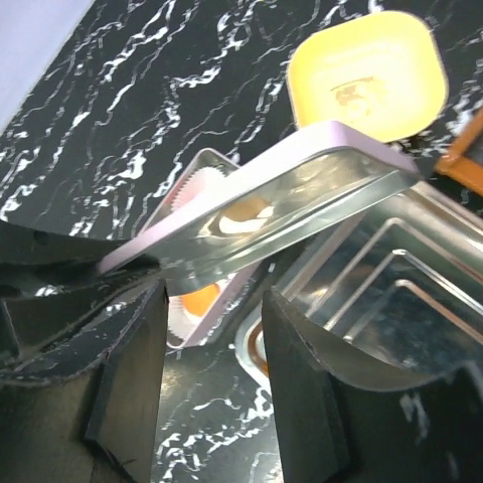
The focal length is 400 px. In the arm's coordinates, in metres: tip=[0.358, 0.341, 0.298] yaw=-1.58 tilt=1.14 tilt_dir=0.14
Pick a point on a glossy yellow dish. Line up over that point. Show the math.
Glossy yellow dish: pixel (368, 72)
Going straight down, the gripper lands at: (296, 328)
Offset right in the picture ≈ 0.097 m
Offset up in the picture ≈ 0.271 m
Picture right, in the arm's axes = (cos(yaw), sin(yaw)) = (cos(-1.58), sin(-1.58)) = (-0.009, -1.000)
Picture up, in the arm's axes = (-sin(yaw), cos(yaw)) = (1.000, -0.009)
Move = offset right × picture right + offset up × picture up = 0.097 × (-0.009, -1.000) + 0.271 × (1.000, -0.009) = (0.270, -0.099) m
Goal = tip + move = (0.358, 0.341) + (0.270, -0.099) = (0.628, 0.242) m
Distance to move = √(0.270² + (-0.099)²) = 0.288 m
Lined up before moving (within 0.02 m)? 0.288 ≥ 0.02, so no
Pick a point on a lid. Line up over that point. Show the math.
Lid: pixel (328, 171)
Going straight down, the gripper lands at: (296, 328)
Offset right in the picture ≈ 0.047 m
Offset up in the picture ≈ 0.047 m
Picture right, in the arm's axes = (cos(yaw), sin(yaw)) = (cos(-1.58), sin(-1.58)) = (-0.009, -1.000)
Picture up, in the arm's axes = (-sin(yaw), cos(yaw)) = (1.000, -0.009)
Move = offset right × picture right + offset up × picture up = 0.047 × (-0.009, -1.000) + 0.047 × (1.000, -0.009) = (0.047, -0.047) m
Goal = tip + move = (0.358, 0.341) + (0.047, -0.047) = (0.405, 0.294) m
Distance to move = √(0.047² + (-0.047)²) = 0.066 m
Lined up before moving (within 0.02 m)? 0.066 ≥ 0.02, so no
